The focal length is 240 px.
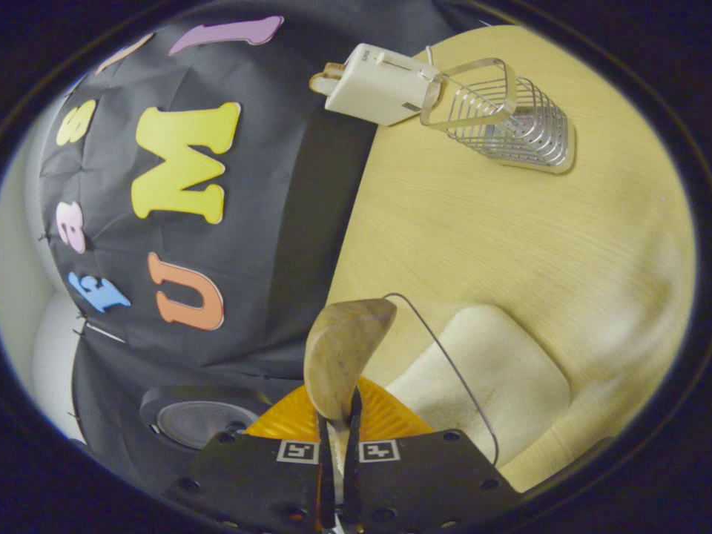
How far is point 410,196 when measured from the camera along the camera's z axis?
414mm

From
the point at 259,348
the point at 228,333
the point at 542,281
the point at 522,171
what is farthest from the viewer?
the point at 259,348

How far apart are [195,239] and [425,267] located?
0.594 m

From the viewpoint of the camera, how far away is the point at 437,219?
1.120ft

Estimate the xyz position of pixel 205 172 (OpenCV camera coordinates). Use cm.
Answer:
(-35.7, -27.6, 47.4)

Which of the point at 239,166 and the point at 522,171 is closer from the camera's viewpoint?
the point at 522,171

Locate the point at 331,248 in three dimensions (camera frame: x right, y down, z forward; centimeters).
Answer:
(-6.8, -6.2, 70.9)

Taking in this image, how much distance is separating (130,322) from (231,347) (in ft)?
1.579

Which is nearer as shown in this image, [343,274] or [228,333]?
[343,274]

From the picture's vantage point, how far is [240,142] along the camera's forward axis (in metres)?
0.456

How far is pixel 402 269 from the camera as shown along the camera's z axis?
0.405 meters

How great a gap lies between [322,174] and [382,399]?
0.582 metres

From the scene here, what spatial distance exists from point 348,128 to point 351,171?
5.19 inches

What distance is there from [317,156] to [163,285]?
65.2 centimetres

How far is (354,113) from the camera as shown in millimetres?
419

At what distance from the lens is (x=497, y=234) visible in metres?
0.241

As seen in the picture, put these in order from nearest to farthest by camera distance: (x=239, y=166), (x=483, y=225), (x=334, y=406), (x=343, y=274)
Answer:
(x=334, y=406) → (x=483, y=225) → (x=239, y=166) → (x=343, y=274)

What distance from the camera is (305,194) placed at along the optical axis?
586 millimetres

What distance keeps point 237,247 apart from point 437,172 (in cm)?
53.6

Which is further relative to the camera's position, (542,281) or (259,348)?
(259,348)

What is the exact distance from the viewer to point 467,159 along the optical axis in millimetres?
292

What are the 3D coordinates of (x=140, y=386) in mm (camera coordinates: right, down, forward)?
(-889, 542, 581)

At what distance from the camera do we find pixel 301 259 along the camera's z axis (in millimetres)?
699
